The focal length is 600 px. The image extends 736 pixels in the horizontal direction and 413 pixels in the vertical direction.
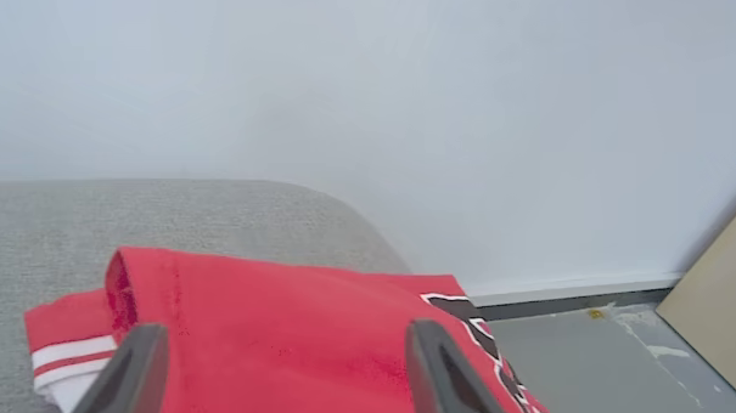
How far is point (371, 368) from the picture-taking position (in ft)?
0.652

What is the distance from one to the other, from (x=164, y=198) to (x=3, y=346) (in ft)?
0.530

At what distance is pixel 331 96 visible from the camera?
22.68 inches

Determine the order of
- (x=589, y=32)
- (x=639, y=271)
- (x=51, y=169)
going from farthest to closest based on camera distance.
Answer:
1. (x=639, y=271)
2. (x=589, y=32)
3. (x=51, y=169)

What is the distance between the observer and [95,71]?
1.552 feet

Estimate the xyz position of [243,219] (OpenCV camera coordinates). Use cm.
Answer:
(-8.1, 0.8, 39.2)

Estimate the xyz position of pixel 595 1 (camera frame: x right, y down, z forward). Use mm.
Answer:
(216, -192, 646)

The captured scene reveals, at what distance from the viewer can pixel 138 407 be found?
85 mm

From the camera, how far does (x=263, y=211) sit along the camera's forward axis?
1.359 feet

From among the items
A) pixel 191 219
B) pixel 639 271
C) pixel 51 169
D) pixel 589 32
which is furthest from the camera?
pixel 639 271

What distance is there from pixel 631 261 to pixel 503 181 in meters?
0.354

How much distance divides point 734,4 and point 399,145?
0.410 metres

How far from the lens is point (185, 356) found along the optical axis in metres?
0.177

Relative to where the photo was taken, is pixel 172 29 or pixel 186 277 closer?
pixel 186 277

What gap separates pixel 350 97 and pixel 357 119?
0.081 ft

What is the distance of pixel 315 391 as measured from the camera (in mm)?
181

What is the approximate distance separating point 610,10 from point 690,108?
22.8 cm

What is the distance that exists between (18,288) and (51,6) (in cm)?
25.7

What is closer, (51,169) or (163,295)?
(163,295)

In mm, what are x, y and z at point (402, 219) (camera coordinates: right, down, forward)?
(38, 15, 693)

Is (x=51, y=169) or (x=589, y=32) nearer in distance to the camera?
(x=51, y=169)

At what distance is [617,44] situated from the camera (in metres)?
0.689

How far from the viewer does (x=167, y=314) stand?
7.28 inches
